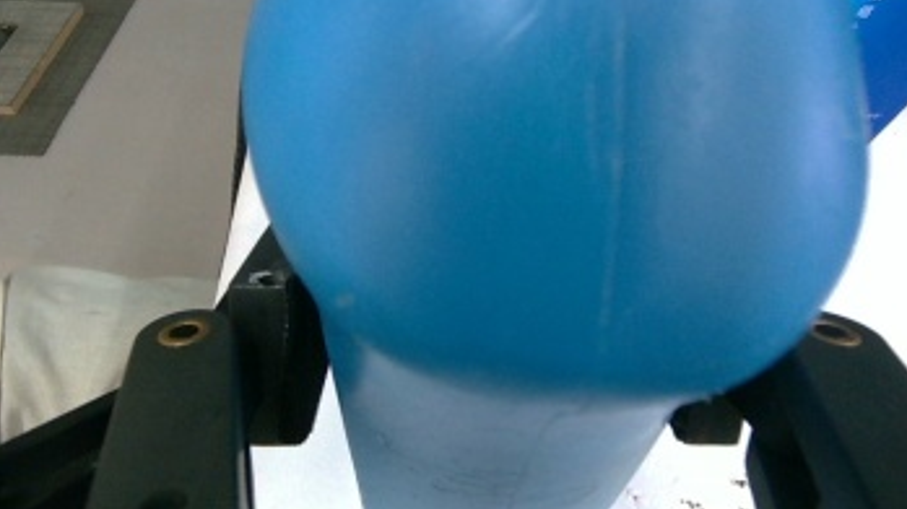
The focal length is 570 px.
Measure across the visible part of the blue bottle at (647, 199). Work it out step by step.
True span ≈ 6.0 cm
Endpoints: (263, 199), (864, 199)
Span in pixels = 864 - 263 = 601 px
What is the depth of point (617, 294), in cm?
5.2
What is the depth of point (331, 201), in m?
0.05
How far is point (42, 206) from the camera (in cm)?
106.5
